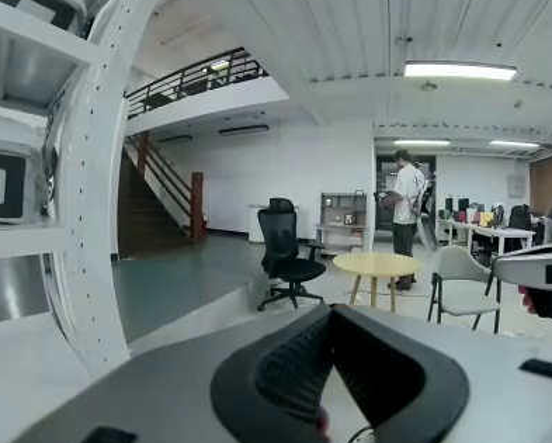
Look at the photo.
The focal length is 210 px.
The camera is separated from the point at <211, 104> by 3.56 metres.
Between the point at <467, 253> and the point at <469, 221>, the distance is 2.64 metres.
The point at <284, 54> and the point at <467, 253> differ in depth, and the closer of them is the point at <467, 253>.
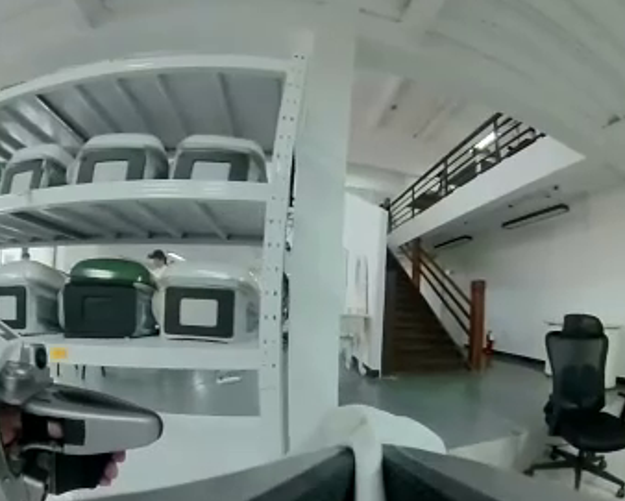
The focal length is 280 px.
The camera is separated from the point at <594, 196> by 2.58 metres.
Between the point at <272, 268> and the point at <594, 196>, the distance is 4.23 metres.
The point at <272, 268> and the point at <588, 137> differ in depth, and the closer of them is the point at <272, 268>.
